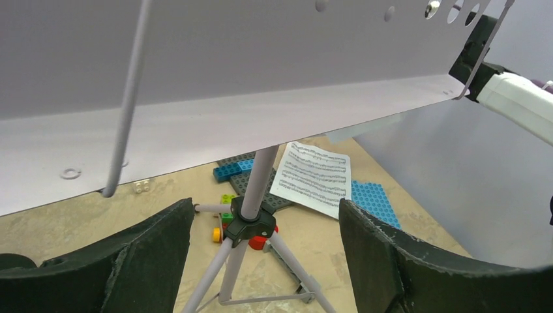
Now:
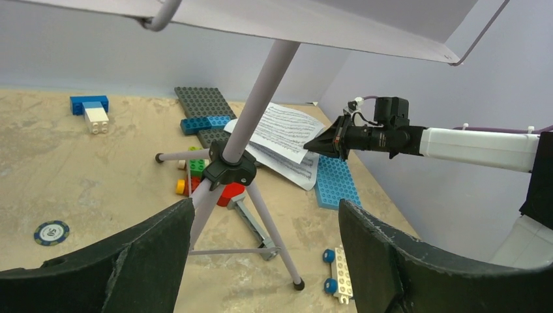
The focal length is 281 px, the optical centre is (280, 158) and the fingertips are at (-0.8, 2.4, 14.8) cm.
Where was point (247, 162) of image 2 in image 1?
[266, 215]
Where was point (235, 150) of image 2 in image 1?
[252, 207]
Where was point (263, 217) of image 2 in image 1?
[291, 262]
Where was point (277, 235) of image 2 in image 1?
[308, 280]
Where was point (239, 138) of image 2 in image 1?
[253, 196]
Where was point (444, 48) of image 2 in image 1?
[444, 82]
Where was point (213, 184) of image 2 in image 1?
[234, 242]
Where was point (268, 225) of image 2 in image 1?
[297, 272]
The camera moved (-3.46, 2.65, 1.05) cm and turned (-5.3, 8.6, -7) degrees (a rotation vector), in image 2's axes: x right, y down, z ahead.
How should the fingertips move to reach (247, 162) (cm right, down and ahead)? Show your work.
In image 1: (266, 215)
Lens distortion: small
With the camera's turn undone = (266, 215) rotated by (5.3, -8.6, 7) degrees = (218, 185)
Shift in x = 218 - 247 = -29 px
Pixels from centre = 218 - 280 = -62 px
Depth = (focal length · move right - pixels from centre · move ahead) / shift = (281 · (-3.46) - (-62) · 1.05) / (-29) = (-972.26 - (-65.1)) / (-29) = -907.16 / (-29) = 31.3 cm
Right of the camera = (x - centre x) · depth / focal length = (247 - 280) · 31.3 / 281 = -3.7 cm
Down from the camera = (y - centre y) · depth / focal length = (162 - 158) · 31.3 / 281 = 0.4 cm
From the fingertips = (right, down, depth) - fingertips = (-3.7, 0.4, 31.3) - (-0.8, 2.4, 14.8) = (-2.9, -2.0, 16.5) cm
Is that point where the fingertips would close? no
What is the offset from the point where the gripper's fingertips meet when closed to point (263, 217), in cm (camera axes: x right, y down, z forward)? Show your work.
In image 1: (291, 262)
Lens distortion: small
With the camera's turn undone = (291, 262) rotated by (5.3, -8.6, 7) degrees = (238, 232)
Shift in x = 238 - 263 = -25 px
Pixels from centre = 238 - 280 = -42 px
Depth = (focal length · move right - pixels from centre · move ahead) / shift = (281 · (-3.46) - (-42) · 1.05) / (-25) = (-972.26 - (-44.1)) / (-25) = -928.16 / (-25) = 37.1 cm
Right of the camera = (x - centre x) · depth / focal length = (263 - 280) · 37.1 / 281 = -2.2 cm
Down from the camera = (y - centre y) · depth / focal length = (217 - 158) · 37.1 / 281 = 7.8 cm
From the fingertips = (right, down, depth) - fingertips = (-2.2, 7.8, 37.1) - (-0.8, 2.4, 14.8) = (-1.4, 5.4, 22.3) cm
Is that point where the fingertips would close? no
